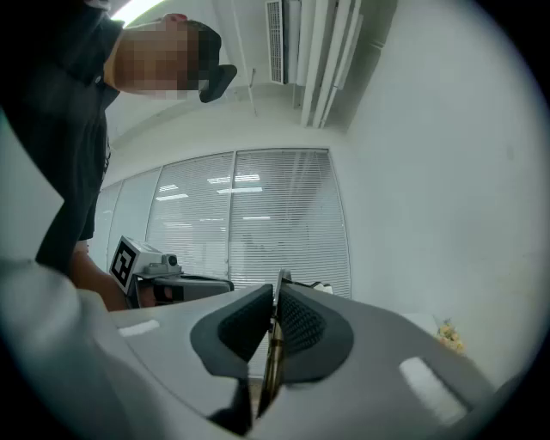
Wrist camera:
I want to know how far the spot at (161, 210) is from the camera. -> Somewhere near 1.265 meters.
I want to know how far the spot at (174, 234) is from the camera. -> Somewhere near 1.187 meters.
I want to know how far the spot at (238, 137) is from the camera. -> Somewhere near 1.461 meters.
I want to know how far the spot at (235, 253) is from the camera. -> Somewhere near 1.124 meters.
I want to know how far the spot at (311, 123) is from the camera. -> Somewhere near 1.483 meters.
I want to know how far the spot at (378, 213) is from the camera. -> Somewhere near 0.969 meters.
